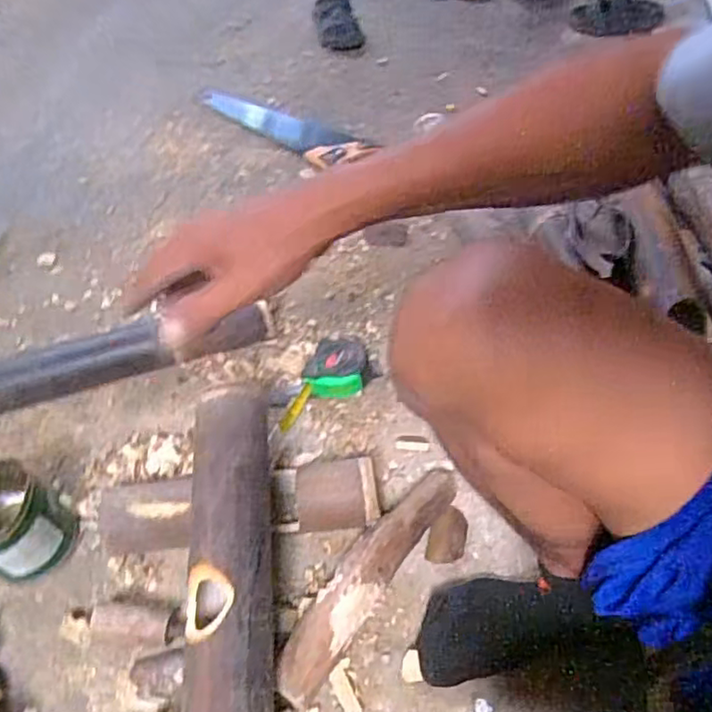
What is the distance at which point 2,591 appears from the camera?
2.257 ft

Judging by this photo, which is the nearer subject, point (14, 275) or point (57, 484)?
point (57, 484)

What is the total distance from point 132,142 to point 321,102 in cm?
34.9

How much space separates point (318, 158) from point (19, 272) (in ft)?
1.676

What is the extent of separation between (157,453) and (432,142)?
716 millimetres

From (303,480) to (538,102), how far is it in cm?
94.3

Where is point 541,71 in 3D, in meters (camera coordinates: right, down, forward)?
(0.368, -0.557, 1.277)

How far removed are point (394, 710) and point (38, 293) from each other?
765mm

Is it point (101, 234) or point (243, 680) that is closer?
point (243, 680)

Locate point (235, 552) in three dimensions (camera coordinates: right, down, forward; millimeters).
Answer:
(-115, 189, 596)

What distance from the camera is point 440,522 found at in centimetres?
71.9

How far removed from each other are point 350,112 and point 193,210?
0.365 meters

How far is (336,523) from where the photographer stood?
712 millimetres

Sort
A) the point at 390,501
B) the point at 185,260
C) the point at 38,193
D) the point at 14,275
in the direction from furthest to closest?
the point at 38,193 → the point at 14,275 → the point at 390,501 → the point at 185,260

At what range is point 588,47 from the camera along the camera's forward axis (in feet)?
4.316

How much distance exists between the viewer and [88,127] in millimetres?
1221

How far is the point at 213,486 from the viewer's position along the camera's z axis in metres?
0.613

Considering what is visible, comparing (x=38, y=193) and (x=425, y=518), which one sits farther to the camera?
(x=38, y=193)

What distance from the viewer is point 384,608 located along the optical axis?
668 mm

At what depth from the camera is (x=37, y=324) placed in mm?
931

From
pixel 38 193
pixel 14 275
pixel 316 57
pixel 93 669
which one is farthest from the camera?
pixel 316 57

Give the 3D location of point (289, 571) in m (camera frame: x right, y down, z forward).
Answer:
(-0.075, 0.245, 0.700)

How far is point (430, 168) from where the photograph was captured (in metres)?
1.146
